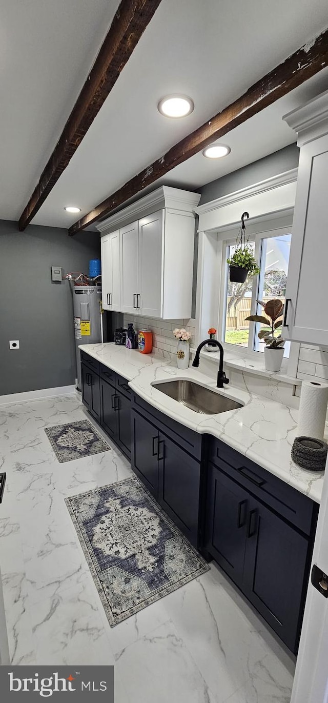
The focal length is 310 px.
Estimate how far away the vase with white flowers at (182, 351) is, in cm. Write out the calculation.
Edge pixels: (181, 328), (186, 369)
True size: about 35.7 cm
Apparent size = sqrt((186 - 181)^2 + (369 - 328)^2) = 41 px
Distance from the camera = focal length * true size / apparent size = 310 * 35.7 / 41 = 269.9 cm
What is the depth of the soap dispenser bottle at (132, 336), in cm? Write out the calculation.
Edge pixels: (131, 323), (131, 349)
True size: about 30.5 cm
Apparent size = 349 - 323 = 26 px
Distance from the camera = focal length * true size / apparent size = 310 * 30.5 / 26 = 363.7 cm
